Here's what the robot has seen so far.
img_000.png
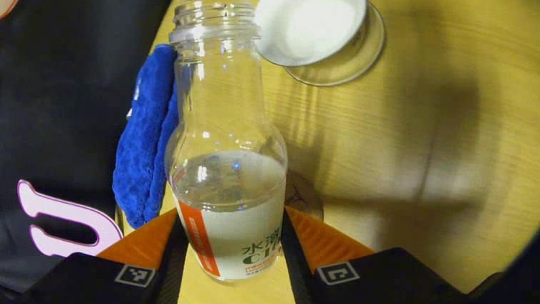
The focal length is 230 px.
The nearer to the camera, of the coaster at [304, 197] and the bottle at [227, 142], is the bottle.
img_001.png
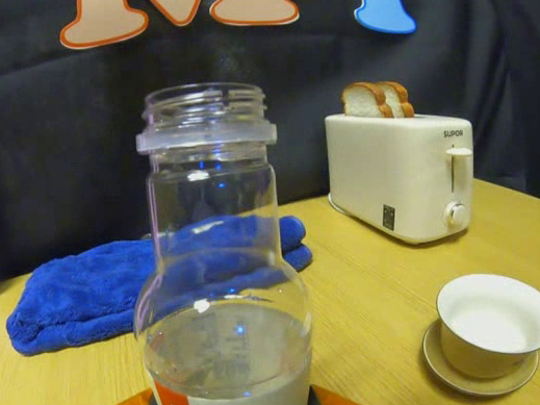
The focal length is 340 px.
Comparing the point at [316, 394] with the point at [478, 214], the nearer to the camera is the point at [316, 394].
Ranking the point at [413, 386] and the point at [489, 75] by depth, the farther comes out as the point at [489, 75].
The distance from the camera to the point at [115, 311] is 27 cm.
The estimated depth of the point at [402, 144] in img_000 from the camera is 14 cm.
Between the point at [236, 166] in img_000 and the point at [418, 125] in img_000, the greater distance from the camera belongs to the point at [418, 125] in img_000.
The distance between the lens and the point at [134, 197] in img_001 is 45 cm.
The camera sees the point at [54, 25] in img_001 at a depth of 32 cm.
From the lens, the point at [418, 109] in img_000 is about 13 cm away.
